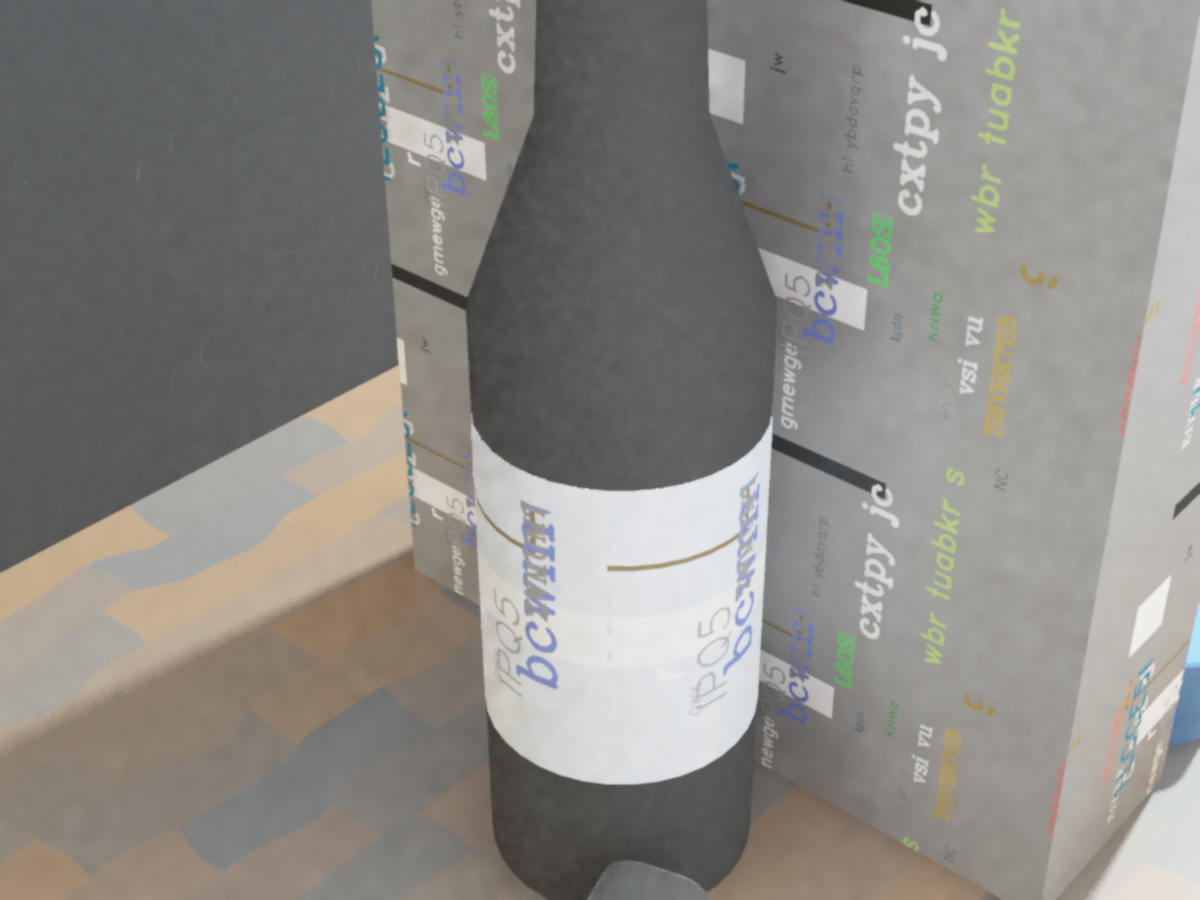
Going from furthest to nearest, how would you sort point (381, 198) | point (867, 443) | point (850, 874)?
point (381, 198)
point (850, 874)
point (867, 443)

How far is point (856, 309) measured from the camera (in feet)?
1.24

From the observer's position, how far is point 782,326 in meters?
0.39

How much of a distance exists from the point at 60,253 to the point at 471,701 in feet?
0.52

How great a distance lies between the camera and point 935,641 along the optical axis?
15.91 inches

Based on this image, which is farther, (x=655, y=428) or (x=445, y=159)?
(x=445, y=159)

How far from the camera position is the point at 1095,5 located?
12.40 inches

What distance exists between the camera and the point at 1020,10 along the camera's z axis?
0.33 meters

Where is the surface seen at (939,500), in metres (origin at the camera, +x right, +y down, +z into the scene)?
(0.068, 0.010, 0.386)

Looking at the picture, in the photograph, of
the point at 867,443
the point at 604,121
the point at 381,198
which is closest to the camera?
the point at 604,121

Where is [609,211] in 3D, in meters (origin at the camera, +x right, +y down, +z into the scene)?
(0.002, -0.042, 0.338)

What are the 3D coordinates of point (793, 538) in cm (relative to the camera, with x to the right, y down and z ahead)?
(4.2, 1.9, 41.9)

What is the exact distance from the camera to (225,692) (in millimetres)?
485

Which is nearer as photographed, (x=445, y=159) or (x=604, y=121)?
(x=604, y=121)

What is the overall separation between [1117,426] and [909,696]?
0.09m

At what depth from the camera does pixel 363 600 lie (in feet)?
1.69

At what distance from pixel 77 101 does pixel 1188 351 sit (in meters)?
0.28

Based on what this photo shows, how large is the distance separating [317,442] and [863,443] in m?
0.23

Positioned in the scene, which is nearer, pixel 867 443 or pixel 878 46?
pixel 878 46

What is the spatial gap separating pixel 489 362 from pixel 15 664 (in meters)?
0.20

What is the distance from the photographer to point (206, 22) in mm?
506

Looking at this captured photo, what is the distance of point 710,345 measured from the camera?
0.35 m

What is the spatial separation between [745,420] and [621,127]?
0.208 ft
